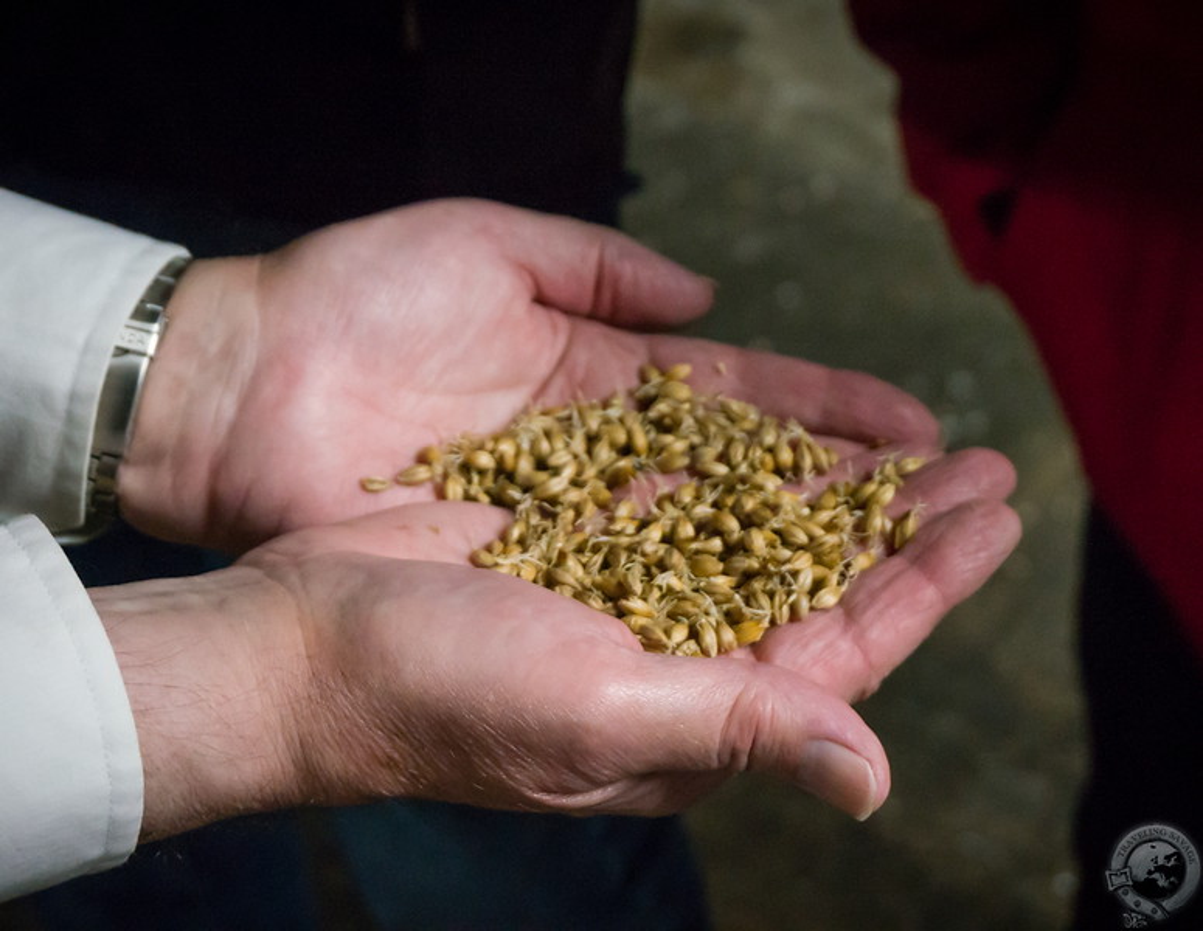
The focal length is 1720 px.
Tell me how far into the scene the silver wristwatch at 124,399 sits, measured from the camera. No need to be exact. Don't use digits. thirty-seven centimetres
